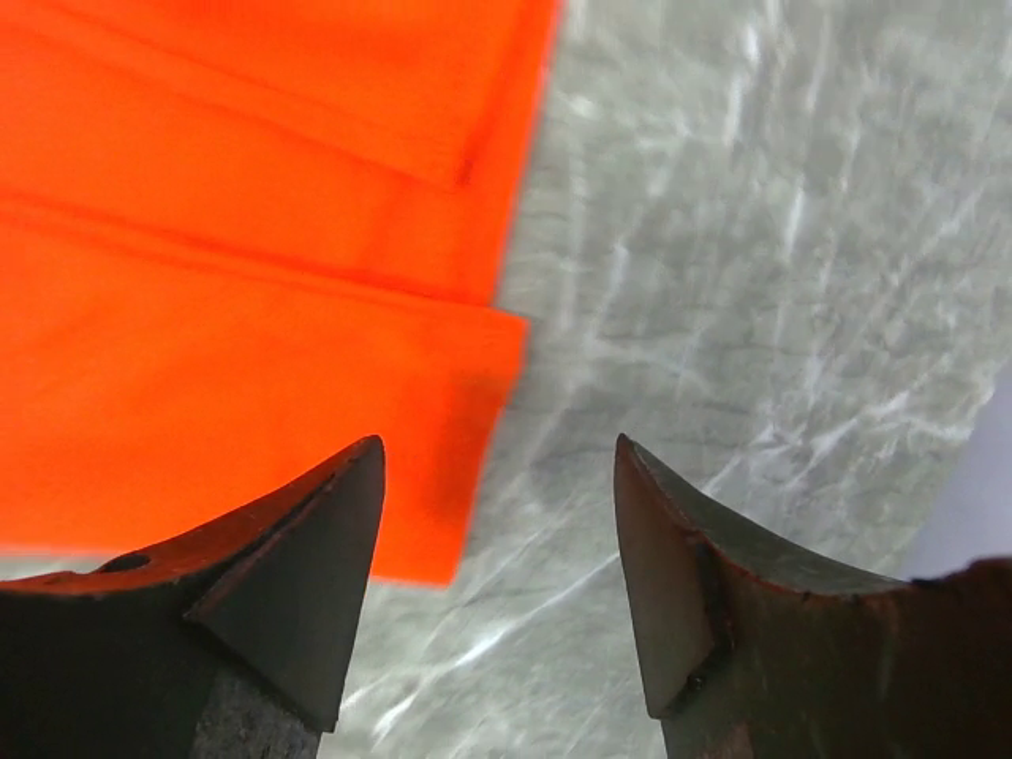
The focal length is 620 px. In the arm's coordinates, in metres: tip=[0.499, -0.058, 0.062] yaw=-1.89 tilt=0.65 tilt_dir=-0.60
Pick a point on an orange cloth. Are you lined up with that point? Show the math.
Orange cloth: pixel (258, 193)
Where the gripper would land if lowered vertically: (472, 401)
Gap right in the picture ~ -0.056 m
Gap up in the picture ~ 0.061 m
Picture right, in the arm's axes = (cos(yaw), sin(yaw)) = (cos(-1.89), sin(-1.89)) = (-0.314, -0.949)
Picture up, in the arm's axes = (-sin(yaw), cos(yaw)) = (0.949, -0.314)
Move = gap right * picture right + gap up * picture up = -0.056 * (-0.314, -0.949) + 0.061 * (0.949, -0.314) = (0.075, 0.034) m
Target = tip + move = (0.499, -0.058) + (0.075, 0.034) = (0.574, -0.024) m
Distance to move = sqrt(0.075**2 + 0.034**2) = 0.082 m
Lined up (within 0.02 m)? 0.082 >= 0.02, so no
